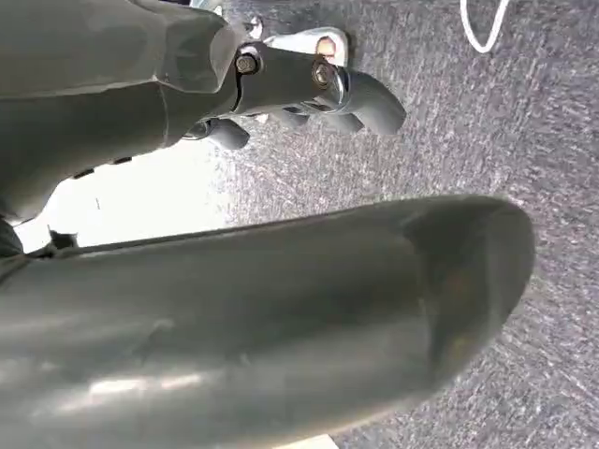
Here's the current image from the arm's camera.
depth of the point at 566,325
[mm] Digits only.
587

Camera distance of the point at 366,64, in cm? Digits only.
78.2

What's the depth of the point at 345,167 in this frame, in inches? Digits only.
35.1

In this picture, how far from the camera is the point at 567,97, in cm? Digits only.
52.6

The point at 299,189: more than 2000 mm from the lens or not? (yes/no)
No.

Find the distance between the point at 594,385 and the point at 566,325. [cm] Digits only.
9.0

